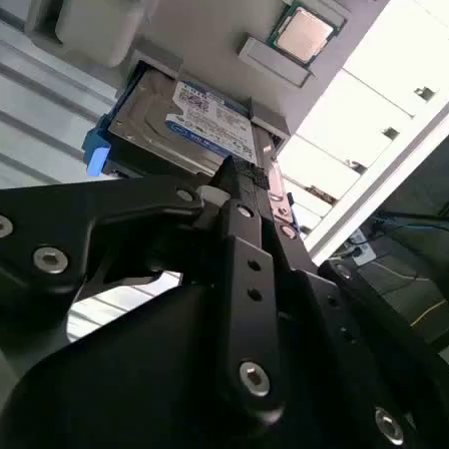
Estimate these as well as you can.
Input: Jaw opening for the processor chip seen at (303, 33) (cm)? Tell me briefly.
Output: The real-world width of the processor chip seen at (303, 33) is close to 3.4 cm.
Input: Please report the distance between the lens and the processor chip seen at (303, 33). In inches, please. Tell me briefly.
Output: The distance between the lens and the processor chip seen at (303, 33) is 11.1 in.
